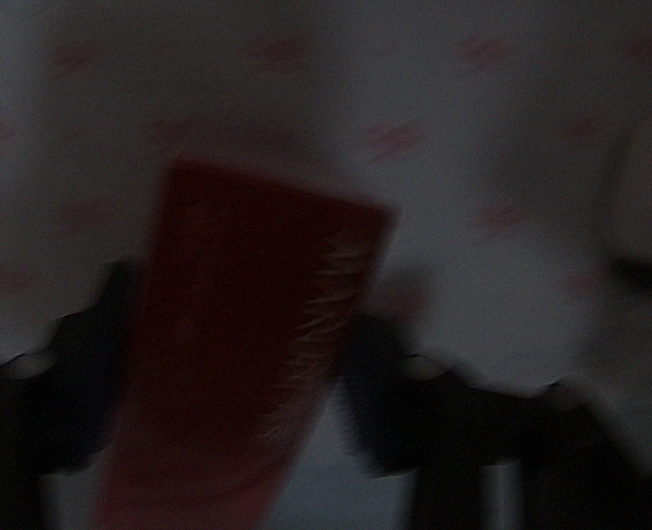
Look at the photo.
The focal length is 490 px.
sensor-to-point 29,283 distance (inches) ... 5.0
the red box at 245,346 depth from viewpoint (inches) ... 3.4
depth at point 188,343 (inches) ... 3.3
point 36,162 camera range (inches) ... 4.7
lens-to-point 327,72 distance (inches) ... 4.7
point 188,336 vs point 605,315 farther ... point 605,315
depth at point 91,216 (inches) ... 4.9
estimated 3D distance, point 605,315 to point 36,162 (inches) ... 7.0
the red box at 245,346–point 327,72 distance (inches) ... 2.9
